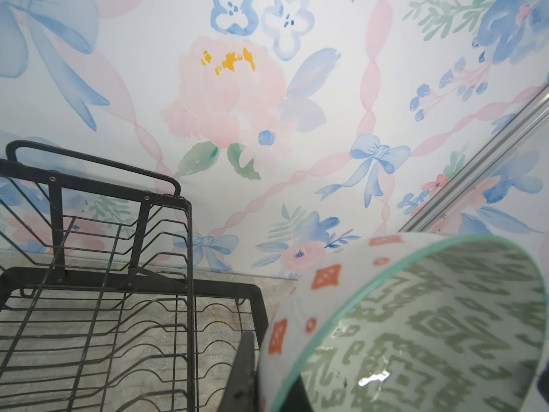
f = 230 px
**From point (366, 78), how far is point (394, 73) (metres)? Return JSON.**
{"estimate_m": 0.049}

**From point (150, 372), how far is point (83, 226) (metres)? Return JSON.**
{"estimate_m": 0.271}

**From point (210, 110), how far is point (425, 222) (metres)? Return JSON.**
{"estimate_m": 0.587}

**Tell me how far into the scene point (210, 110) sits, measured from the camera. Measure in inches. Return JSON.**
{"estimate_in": 13.9}

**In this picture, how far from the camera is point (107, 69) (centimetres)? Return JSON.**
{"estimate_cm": 29.0}

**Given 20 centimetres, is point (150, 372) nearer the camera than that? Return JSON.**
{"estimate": false}

